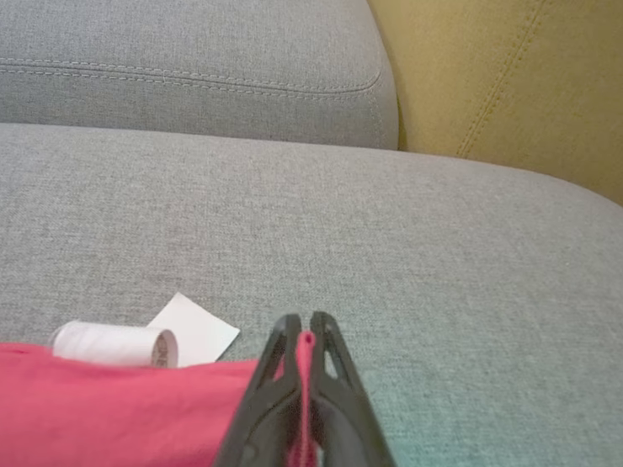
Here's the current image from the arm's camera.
pixel (304, 123) compared to pixel (283, 307), nearer	Pixel (283, 307).
range to pixel (53, 18)	323 millimetres.
range pixel (204, 30) to pixel (283, 307)	281 millimetres.
pixel (278, 201) camera range	190 millimetres.
pixel (204, 30) vs pixel (456, 192) depth delta	114 millimetres.
Euclidean distance pixel (456, 192) to pixel (278, 201)	101 millimetres.
